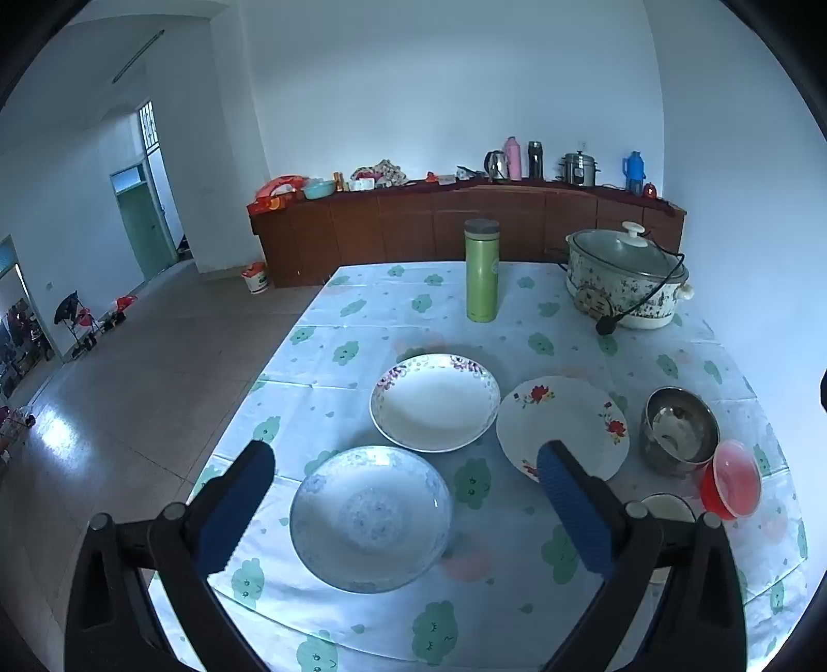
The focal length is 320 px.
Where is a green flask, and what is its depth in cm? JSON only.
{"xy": [482, 270], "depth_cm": 52.1}
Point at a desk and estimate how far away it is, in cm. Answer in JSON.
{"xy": [362, 321], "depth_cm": 63.4}
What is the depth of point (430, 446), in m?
0.381
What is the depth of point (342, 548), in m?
0.287
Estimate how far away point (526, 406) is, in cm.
39.9
